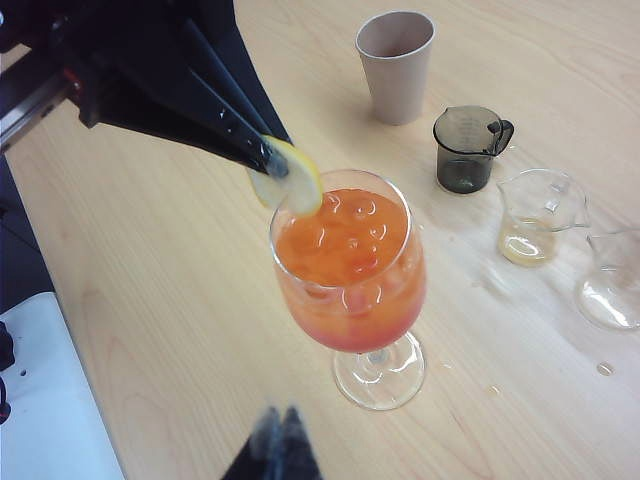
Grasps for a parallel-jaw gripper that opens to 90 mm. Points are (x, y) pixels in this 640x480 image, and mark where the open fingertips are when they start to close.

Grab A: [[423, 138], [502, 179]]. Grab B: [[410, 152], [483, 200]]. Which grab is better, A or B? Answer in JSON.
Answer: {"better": "A", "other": "slips"}

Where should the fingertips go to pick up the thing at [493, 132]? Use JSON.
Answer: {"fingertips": [[421, 148], [520, 153]]}

